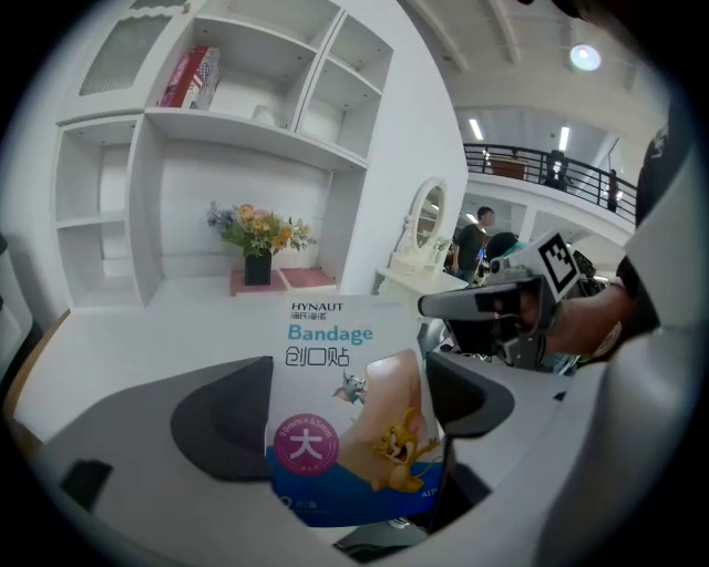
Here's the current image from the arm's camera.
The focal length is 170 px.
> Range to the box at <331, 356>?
9.4 cm.
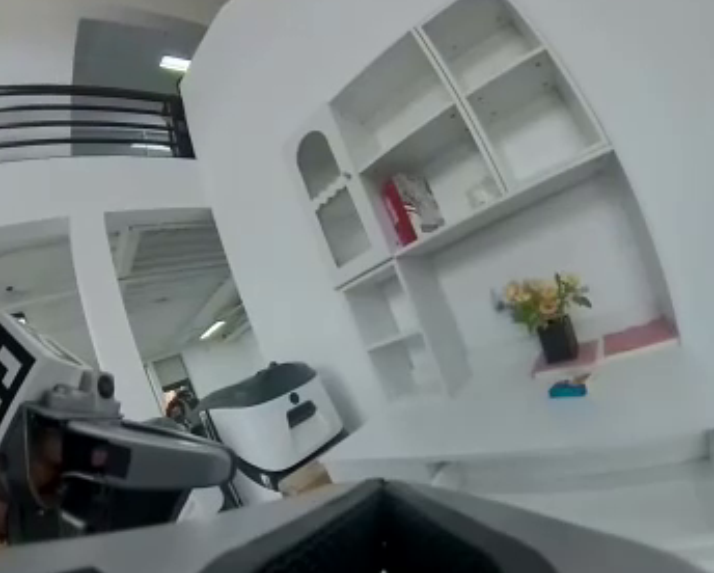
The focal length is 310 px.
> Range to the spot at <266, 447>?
115.1 cm.
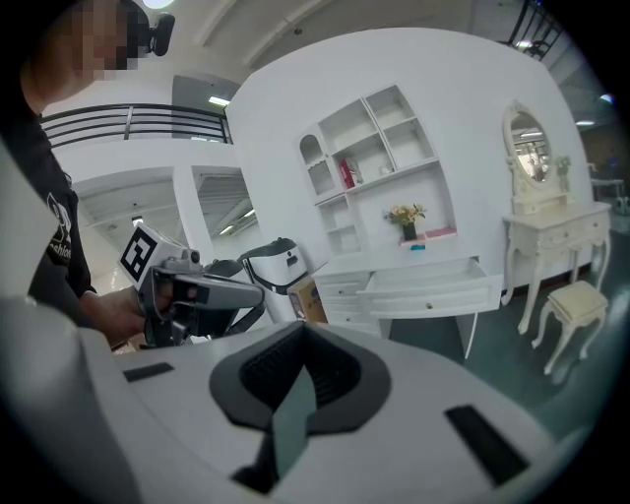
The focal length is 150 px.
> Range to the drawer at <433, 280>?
65.5 cm.
